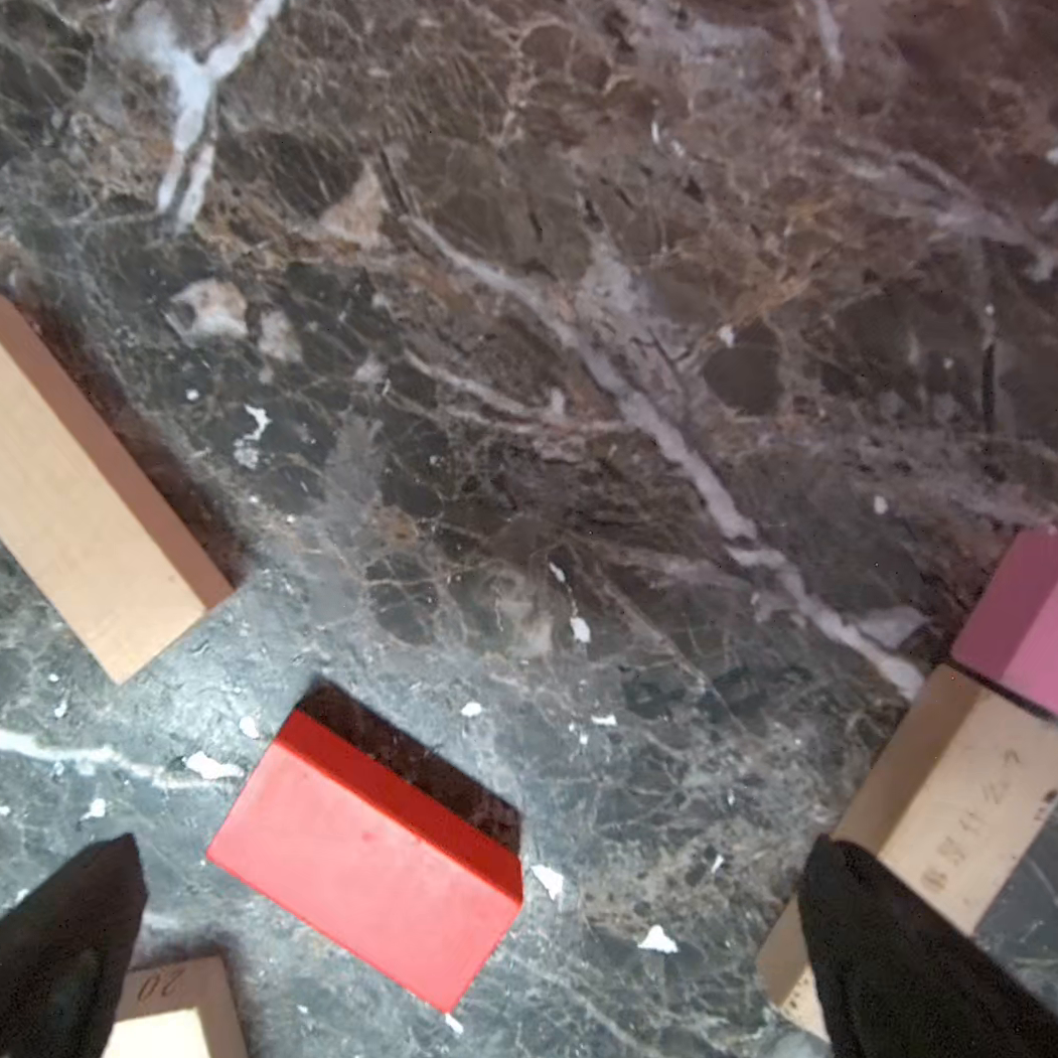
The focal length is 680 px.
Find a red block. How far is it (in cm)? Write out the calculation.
Pixel: (329, 837)
Edge pixels: (249, 781), (496, 946)
Size in pixels = √((496 - 249)² + (946 - 781)²) = 297 px
Physical size ≈ 5.9 cm
Distance from the camera = focal length × physical size / size in pixels = 680 × 5.9 / 297 = 13.5 cm
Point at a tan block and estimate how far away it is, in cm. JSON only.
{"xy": [82, 517], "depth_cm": 13.3}
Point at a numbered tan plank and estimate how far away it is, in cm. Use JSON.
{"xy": [175, 1034], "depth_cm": 14.5}
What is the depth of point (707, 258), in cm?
13.8
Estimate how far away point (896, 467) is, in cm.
14.1
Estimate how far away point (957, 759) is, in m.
0.13
